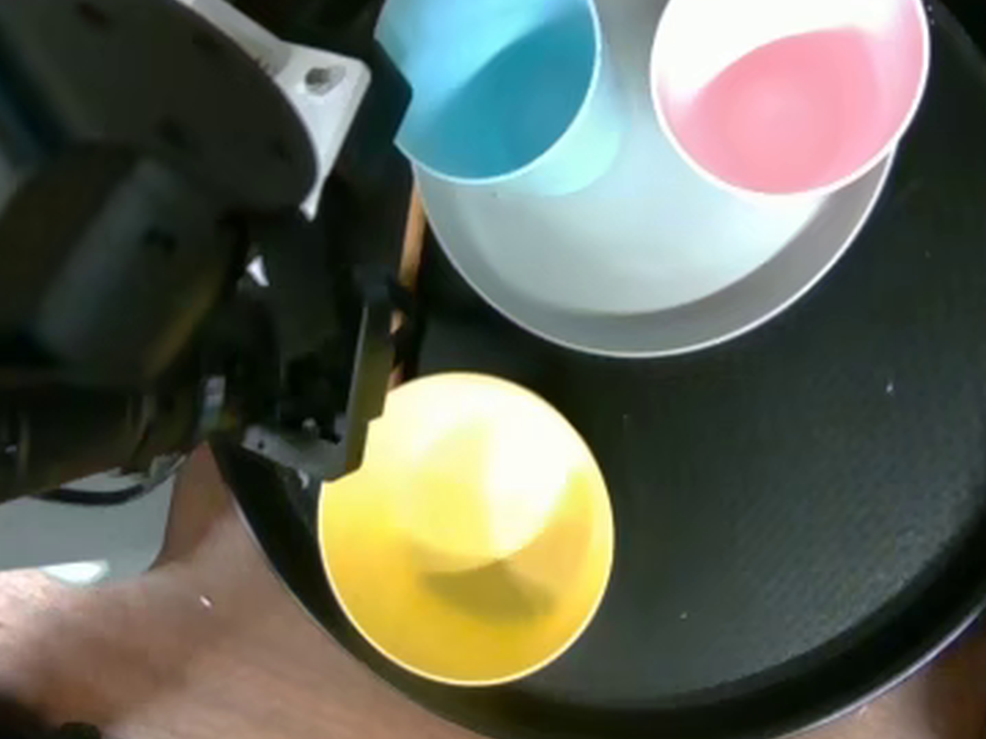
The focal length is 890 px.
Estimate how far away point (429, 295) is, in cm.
38.9
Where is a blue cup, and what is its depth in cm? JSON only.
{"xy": [493, 39], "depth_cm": 32.5}
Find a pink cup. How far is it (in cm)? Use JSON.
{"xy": [792, 39], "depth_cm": 32.0}
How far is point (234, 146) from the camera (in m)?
0.16
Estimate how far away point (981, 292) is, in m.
0.33
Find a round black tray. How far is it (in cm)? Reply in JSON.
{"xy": [839, 460], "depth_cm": 34.7}
